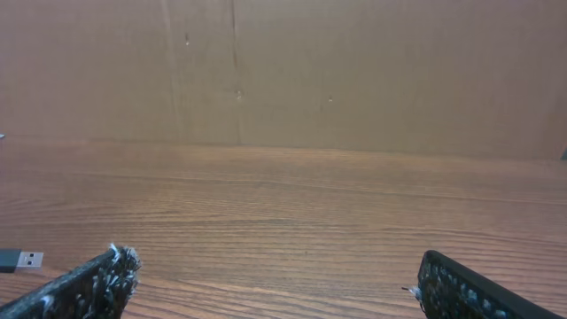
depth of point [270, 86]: 59.3 cm
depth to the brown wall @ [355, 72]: 56.0 cm
